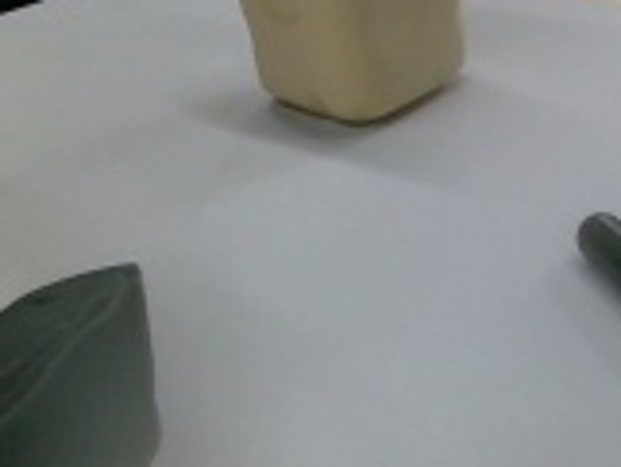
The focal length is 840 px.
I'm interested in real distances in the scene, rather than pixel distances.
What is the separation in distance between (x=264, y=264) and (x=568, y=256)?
0.343 feet

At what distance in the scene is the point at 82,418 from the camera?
0.242 feet

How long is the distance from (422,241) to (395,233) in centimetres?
1.2

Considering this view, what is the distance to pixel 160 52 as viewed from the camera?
1.675 ft

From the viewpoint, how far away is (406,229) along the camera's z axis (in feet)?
0.986

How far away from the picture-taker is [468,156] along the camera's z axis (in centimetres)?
33.9

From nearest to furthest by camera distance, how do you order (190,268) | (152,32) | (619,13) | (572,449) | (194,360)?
(572,449) < (194,360) < (190,268) < (619,13) < (152,32)

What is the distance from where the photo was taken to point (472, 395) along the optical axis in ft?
0.737

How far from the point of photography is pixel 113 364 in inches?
3.09

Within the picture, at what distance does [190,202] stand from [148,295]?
60 millimetres

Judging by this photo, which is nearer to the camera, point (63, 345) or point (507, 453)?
point (63, 345)

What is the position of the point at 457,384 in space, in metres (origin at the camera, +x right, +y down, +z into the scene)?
(0.041, 0.042, 0.230)

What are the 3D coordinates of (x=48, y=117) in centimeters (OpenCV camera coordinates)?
(-12.6, -5.7, 44.6)

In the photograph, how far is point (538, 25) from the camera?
45.4 cm

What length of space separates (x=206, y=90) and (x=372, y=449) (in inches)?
10.78

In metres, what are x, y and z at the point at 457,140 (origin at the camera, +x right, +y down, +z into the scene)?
(0.063, -0.039, 0.352)

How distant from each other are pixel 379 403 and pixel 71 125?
26.3 centimetres

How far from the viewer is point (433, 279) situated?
0.893 feet

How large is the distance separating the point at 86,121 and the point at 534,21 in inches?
9.50

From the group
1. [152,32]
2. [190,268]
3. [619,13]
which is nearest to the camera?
[190,268]

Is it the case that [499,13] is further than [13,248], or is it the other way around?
[499,13]

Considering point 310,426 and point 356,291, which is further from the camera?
point 356,291

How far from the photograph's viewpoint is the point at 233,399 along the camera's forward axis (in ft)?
0.797
